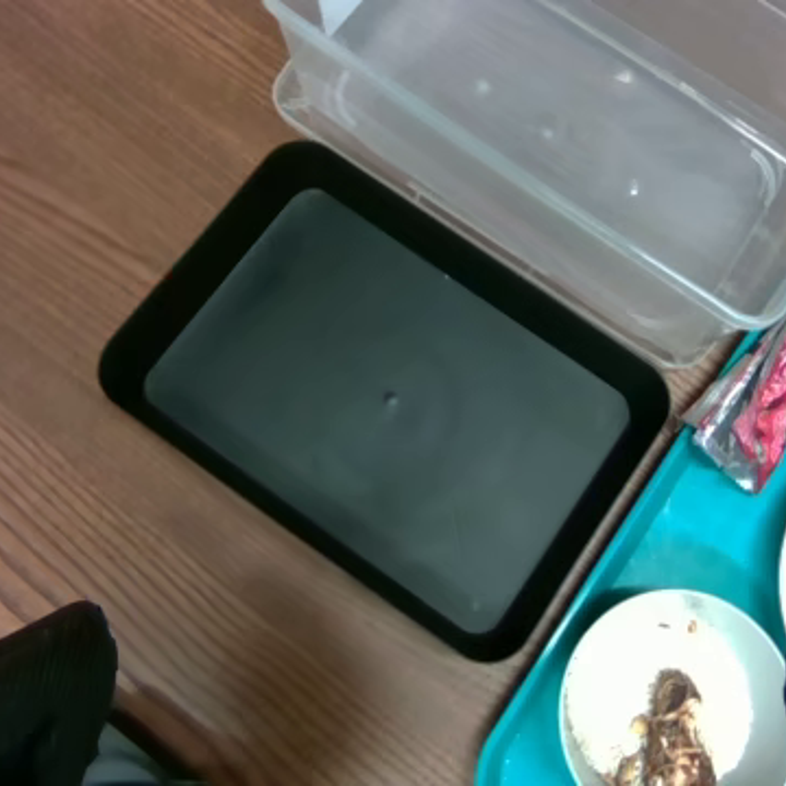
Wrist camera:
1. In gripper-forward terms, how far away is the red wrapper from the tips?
11.3 inches
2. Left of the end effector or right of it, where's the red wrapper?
right
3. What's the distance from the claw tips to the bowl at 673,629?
12.8 inches
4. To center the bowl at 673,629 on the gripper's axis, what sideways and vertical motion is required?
4.7 inches to the right, 8.3 inches down
